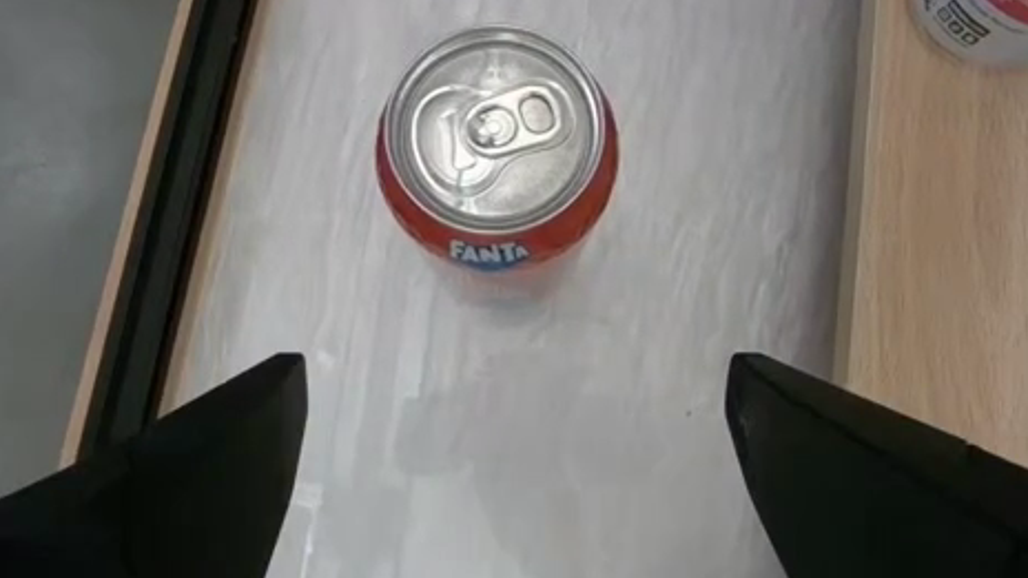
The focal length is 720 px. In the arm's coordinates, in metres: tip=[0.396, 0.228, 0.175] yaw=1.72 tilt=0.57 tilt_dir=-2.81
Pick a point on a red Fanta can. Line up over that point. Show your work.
Red Fanta can: pixel (495, 151)
Spot straight below the gripper: (523, 401)
Error right in the picture ~ -0.004 m
Error up in the picture ~ 0.058 m
Picture right, in the arm's axes = (cos(yaw), sin(yaw)) = (cos(1.72), sin(1.72)) = (-0.149, 0.989)
Picture up, in the arm's axes = (-sin(yaw), cos(yaw)) = (-0.989, -0.149)
Move = error right * picture right + error up * picture up = -0.004 * (-0.149, 0.989) + 0.058 * (-0.989, -0.149) = (-0.057, -0.013) m
Target = tip + move = (0.396, 0.228) + (-0.057, -0.013) = (0.339, 0.215) m
Distance to move = sqrt((-0.057)**2 + (-0.013)**2) = 0.058 m
Lined up already (within 0.02 m)? 0.058 >= 0.02, so no
